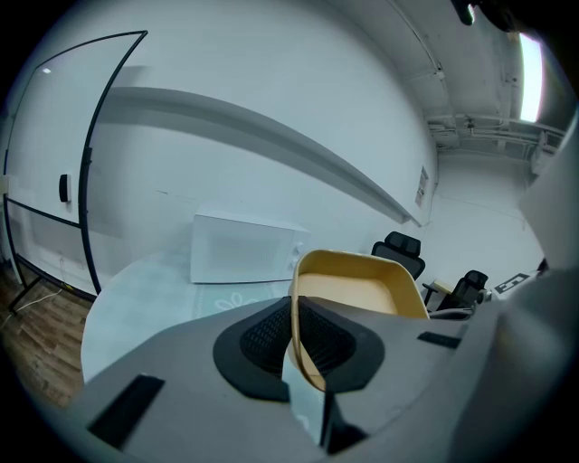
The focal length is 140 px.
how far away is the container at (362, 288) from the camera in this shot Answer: 15.6cm
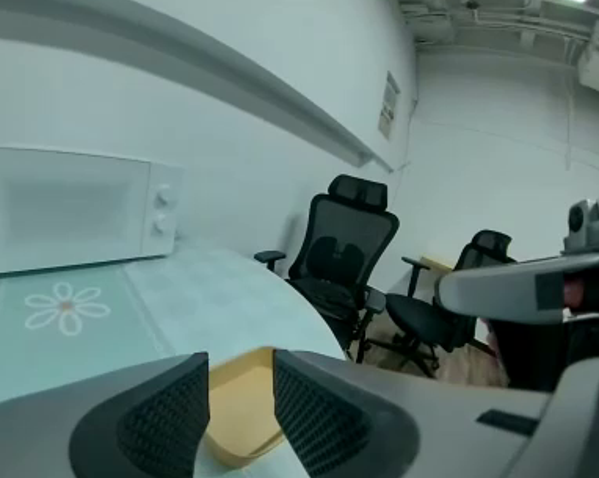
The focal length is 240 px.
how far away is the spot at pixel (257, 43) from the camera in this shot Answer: 79.5cm
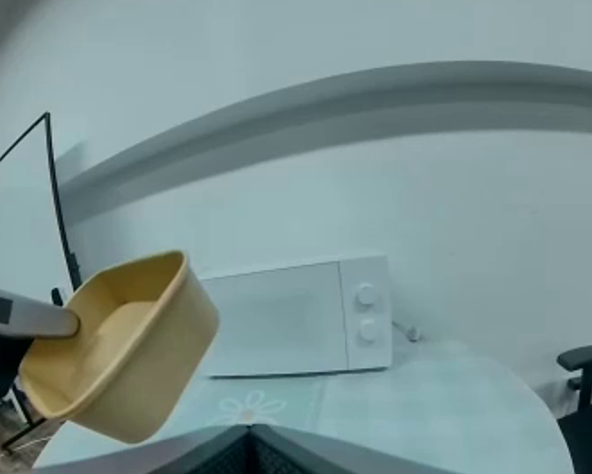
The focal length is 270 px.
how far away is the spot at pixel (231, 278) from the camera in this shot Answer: 55.0cm
